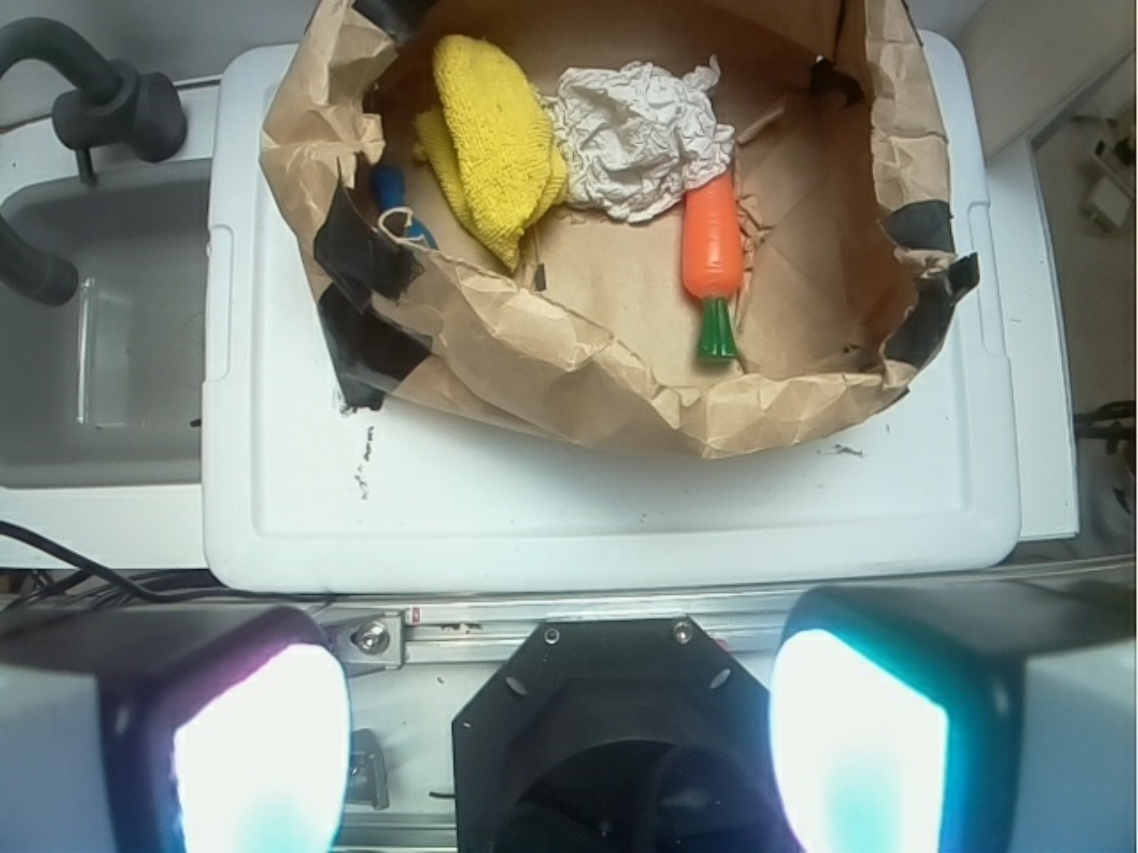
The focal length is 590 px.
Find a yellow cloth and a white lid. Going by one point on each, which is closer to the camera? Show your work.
Yellow cloth: pixel (489, 146), depth ≈ 25.1 cm
White lid: pixel (587, 500), depth ≈ 27.7 cm
Depths: 25.1 < 27.7
Closer: yellow cloth
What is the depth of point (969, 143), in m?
0.28
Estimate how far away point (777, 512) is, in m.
0.28
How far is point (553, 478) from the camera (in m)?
0.28
